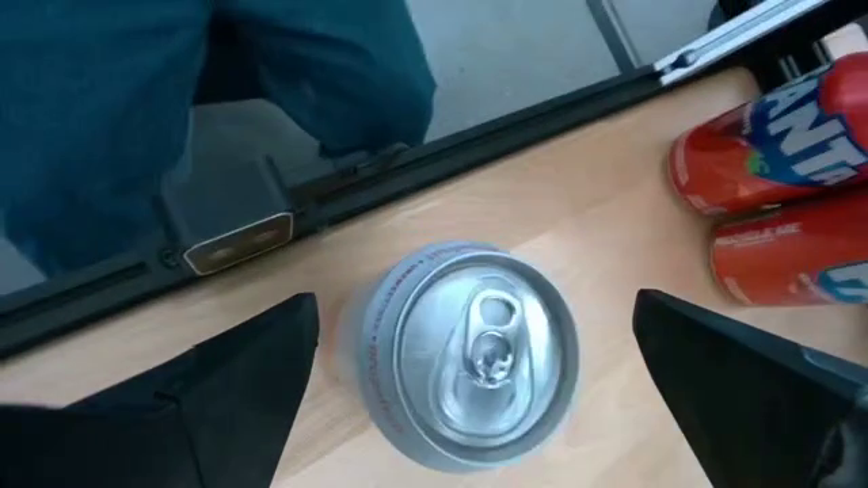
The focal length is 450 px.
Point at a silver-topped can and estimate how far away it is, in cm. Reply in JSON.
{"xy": [459, 338], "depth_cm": 11.8}
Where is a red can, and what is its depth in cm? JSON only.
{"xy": [779, 151], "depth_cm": 25.5}
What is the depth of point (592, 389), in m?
0.27
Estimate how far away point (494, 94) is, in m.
1.41
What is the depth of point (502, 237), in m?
0.26
